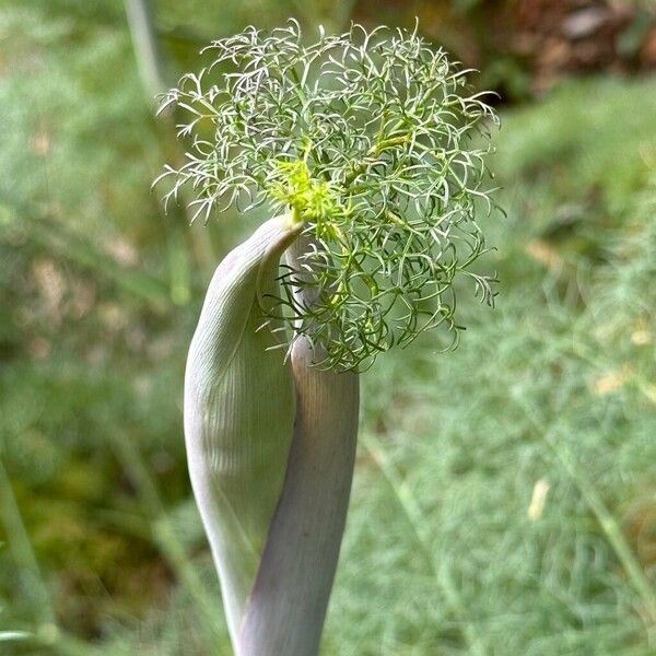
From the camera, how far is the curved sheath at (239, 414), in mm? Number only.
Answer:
346
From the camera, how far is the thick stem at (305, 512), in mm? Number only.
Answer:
369
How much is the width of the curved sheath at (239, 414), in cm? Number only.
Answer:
2.6
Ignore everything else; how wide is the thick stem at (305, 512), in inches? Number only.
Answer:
0.7
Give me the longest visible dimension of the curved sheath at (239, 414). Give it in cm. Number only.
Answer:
9.7
